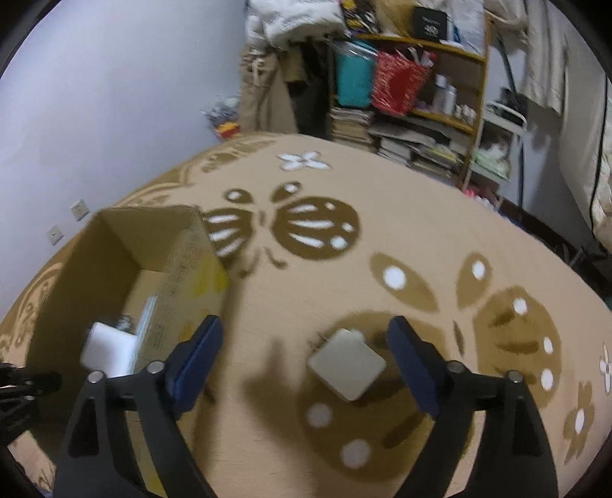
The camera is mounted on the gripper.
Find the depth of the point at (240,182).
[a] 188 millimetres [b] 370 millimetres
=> [b]
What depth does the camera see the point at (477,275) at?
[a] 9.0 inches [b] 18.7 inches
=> [a]
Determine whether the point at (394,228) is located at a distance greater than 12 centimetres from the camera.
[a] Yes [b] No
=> [a]
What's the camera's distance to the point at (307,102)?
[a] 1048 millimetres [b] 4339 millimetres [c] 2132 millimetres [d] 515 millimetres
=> [a]
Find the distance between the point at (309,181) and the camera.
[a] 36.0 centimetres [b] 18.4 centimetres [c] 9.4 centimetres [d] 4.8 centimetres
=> [a]
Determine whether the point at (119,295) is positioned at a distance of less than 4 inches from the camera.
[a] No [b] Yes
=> [a]
